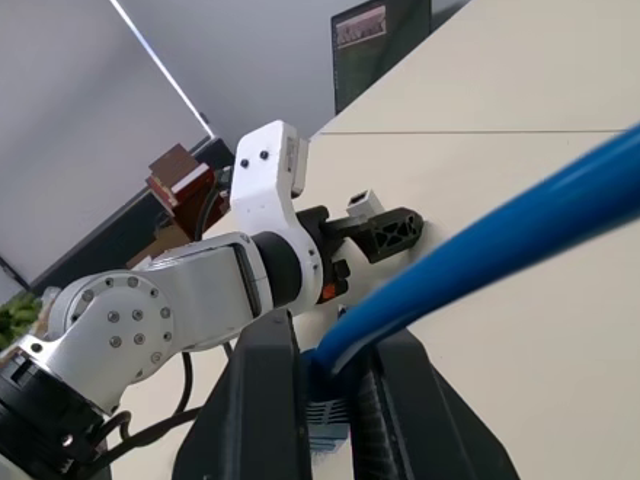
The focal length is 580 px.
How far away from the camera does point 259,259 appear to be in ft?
1.072

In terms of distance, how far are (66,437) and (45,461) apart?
14 millimetres

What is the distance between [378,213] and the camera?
42.6 cm

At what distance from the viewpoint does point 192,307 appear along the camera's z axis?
0.973 feet

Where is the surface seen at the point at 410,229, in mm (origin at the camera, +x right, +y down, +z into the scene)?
(60, -6, 393)

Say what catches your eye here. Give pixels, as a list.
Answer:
- cable (528, 217)

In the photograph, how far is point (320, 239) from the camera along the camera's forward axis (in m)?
0.365

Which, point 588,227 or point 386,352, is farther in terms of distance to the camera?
point 386,352

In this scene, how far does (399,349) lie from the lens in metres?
0.078

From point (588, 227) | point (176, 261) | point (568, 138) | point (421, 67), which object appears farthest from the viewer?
point (421, 67)

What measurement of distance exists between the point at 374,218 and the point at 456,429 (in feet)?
1.054

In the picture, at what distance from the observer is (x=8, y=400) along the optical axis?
24.3 cm

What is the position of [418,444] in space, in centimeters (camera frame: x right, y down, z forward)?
(1.1, 2.3, 6.3)

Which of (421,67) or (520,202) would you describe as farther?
(421,67)

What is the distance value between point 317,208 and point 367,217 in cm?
3.3

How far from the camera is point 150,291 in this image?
0.280 metres

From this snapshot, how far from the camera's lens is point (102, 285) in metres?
0.271

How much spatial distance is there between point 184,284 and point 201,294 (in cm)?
1.2
